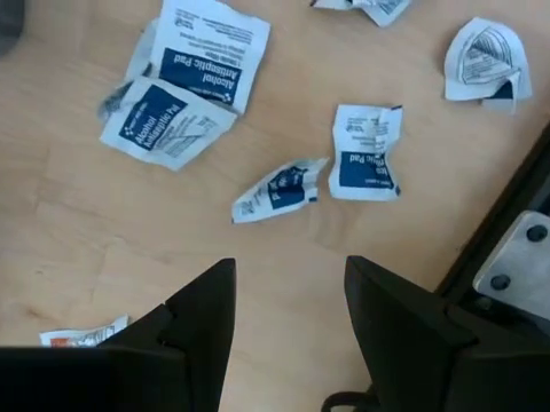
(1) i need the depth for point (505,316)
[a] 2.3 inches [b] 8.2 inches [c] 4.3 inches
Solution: [b]
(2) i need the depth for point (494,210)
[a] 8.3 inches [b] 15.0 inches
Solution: [a]
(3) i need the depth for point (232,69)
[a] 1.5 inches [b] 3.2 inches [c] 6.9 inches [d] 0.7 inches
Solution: [c]
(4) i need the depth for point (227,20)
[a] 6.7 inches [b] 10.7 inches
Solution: [a]
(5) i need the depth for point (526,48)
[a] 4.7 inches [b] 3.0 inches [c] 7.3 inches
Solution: [c]
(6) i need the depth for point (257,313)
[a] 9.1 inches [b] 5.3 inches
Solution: [a]
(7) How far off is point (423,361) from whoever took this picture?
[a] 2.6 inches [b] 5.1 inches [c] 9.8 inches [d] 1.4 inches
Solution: [a]
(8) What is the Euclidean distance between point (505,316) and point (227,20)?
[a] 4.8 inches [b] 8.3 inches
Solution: [b]
